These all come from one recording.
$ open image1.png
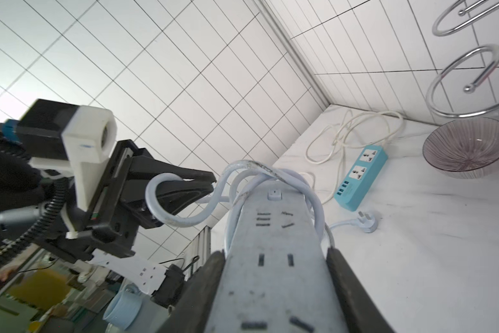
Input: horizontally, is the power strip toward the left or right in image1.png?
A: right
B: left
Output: A
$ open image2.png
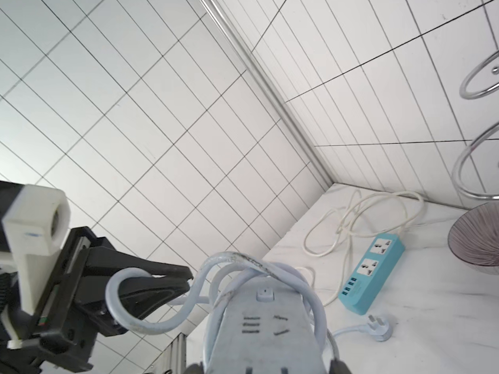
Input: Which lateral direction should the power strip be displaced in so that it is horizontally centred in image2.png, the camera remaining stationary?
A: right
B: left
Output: B
